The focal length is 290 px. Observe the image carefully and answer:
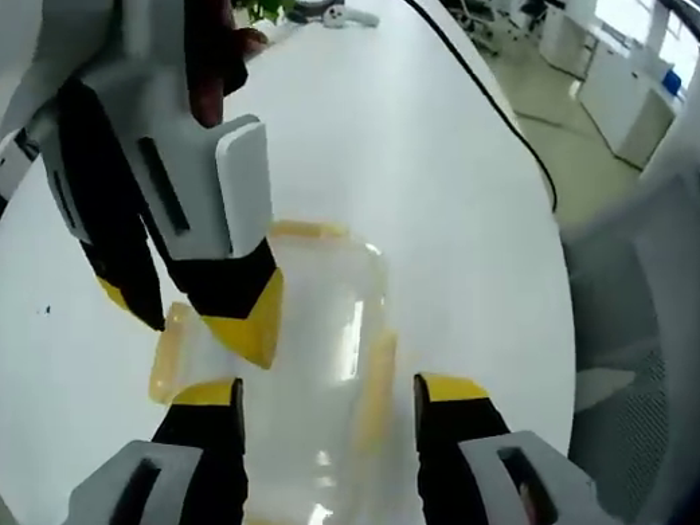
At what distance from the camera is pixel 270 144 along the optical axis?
0.304 meters

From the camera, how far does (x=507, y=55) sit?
81.74 inches

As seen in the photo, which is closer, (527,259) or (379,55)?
(527,259)

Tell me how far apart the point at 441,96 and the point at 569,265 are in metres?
0.283

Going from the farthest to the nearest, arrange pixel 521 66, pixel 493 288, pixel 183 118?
pixel 521 66, pixel 493 288, pixel 183 118

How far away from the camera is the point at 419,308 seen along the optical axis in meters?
0.216

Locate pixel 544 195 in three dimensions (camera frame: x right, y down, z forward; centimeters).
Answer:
(22.4, -7.2, 26.4)

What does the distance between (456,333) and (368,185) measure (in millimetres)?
158

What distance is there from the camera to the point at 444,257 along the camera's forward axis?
9.25 inches

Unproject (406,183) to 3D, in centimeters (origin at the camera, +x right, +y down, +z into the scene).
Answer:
(5.6, -7.7, 27.1)

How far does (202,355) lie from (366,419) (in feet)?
0.449

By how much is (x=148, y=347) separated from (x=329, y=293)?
17.2 cm

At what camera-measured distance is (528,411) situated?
0.567 ft

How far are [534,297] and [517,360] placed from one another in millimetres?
59

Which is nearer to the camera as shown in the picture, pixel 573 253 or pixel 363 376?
pixel 363 376

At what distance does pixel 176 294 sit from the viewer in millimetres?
223

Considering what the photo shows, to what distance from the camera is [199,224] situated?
0.197 feet

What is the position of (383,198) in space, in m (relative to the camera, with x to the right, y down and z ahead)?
(0.032, -0.060, 0.263)

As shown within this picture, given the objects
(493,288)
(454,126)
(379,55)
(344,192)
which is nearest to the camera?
(493,288)

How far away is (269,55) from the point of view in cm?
43.4

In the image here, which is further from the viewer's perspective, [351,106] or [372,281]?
[351,106]

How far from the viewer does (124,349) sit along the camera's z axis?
0.198 meters

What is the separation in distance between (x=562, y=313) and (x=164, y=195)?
29.0 centimetres
